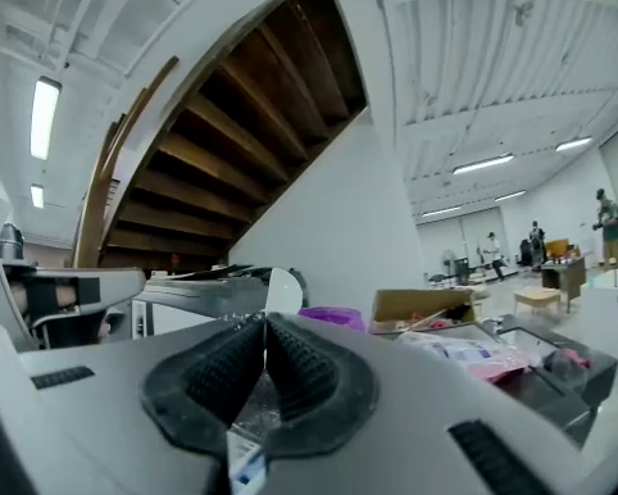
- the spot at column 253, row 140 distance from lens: 122.2 cm
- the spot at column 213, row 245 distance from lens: 193.7 cm
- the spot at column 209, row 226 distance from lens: 163.0 cm
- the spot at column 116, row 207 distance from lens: 79.3 cm
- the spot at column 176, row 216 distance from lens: 128.6 cm
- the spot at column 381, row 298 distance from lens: 108.3 cm
